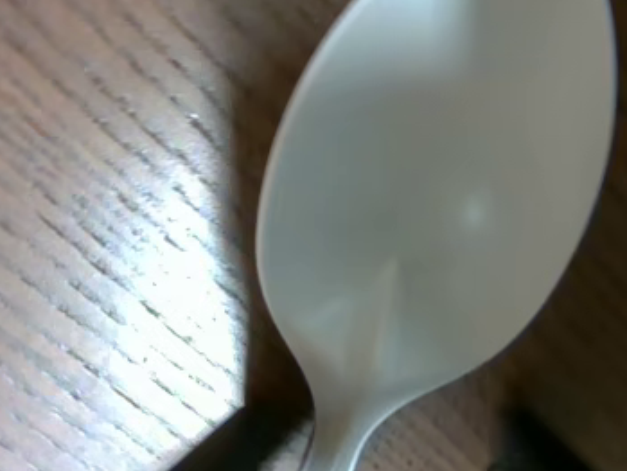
Depth reading at pixel 139,205? No need to be exact. Spell it out.
Eight centimetres
Distance, pixel 570,292 to pixel 593,11? No need to be exact. Spell it out.
Four centimetres
What's the camera depth reading for pixel 169,40? No need to be exact. Spell it out.
Seven centimetres
What's the distance to pixel 570,292 from the camera position? No need to be exact. Spell it out.
Eight centimetres
Estimate the camera's range to pixel 189,225. No need to be exact. Spell it out.
Eight centimetres
How far off is pixel 451,259 from whoever took this picture? No need to be exact. Spell it out.
Seven centimetres
